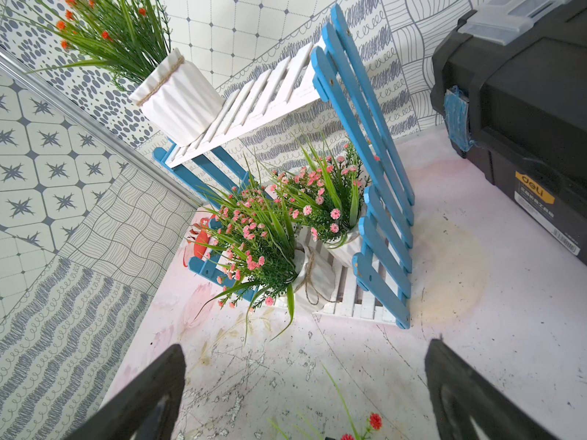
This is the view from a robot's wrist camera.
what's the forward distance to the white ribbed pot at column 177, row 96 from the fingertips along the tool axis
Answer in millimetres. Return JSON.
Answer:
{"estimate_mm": 259}
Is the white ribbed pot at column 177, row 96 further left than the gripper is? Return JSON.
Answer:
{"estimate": true}
